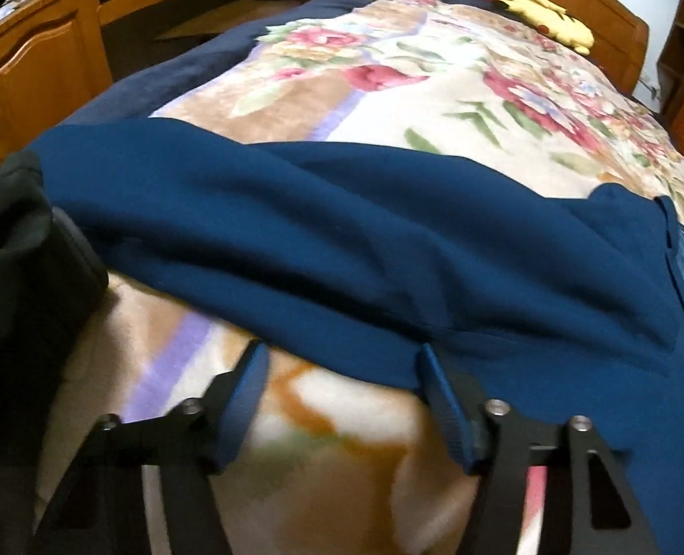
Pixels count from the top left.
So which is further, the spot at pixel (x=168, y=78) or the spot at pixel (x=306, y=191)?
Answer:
spot at pixel (x=168, y=78)
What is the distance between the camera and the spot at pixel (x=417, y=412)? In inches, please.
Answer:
3.4
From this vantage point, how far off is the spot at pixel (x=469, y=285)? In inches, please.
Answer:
4.0
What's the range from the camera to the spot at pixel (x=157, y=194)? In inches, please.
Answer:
4.0
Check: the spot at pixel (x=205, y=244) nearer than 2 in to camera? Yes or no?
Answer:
No
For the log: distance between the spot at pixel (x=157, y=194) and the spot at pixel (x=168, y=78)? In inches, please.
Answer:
7.5
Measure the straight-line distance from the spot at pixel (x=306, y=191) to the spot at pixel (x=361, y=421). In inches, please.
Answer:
3.1
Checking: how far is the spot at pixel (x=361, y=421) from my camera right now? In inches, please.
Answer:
3.3
